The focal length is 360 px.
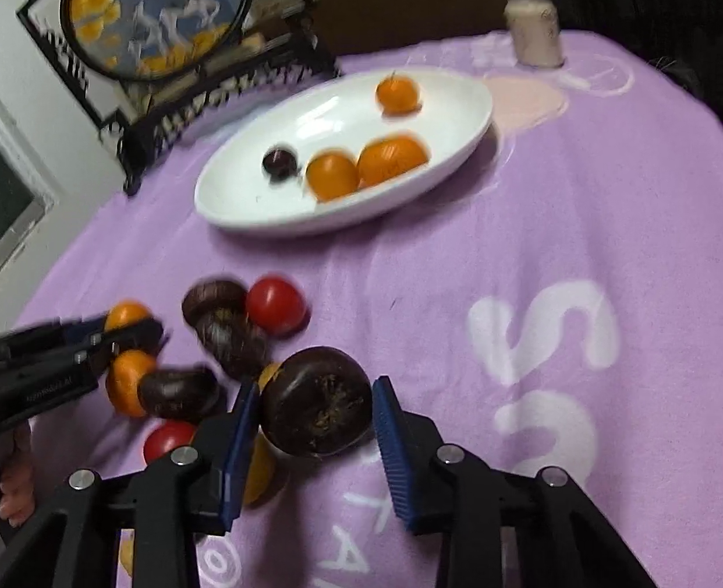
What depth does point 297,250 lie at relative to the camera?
22.8cm

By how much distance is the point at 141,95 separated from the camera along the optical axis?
1.201 meters

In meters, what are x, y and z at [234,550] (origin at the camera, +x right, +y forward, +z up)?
(-0.049, 0.114, -0.107)

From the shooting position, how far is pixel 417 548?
0.101 metres

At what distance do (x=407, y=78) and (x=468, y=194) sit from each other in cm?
15.7

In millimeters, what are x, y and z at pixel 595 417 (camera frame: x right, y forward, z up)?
(85, 102, -43)

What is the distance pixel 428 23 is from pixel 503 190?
1.011 m

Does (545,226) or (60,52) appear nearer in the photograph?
(545,226)

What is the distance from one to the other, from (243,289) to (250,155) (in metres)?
0.210

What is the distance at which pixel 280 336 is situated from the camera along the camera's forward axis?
0.185 m

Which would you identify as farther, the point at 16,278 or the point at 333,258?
the point at 16,278

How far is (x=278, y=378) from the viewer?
0.118 metres

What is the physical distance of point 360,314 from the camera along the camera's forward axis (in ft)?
0.588

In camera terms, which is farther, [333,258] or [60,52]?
[60,52]

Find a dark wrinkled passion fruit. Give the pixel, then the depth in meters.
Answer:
(317, 409), 0.115 meters

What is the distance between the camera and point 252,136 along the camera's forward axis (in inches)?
13.40

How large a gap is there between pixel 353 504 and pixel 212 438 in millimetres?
67

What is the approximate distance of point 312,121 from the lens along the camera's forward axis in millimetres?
351
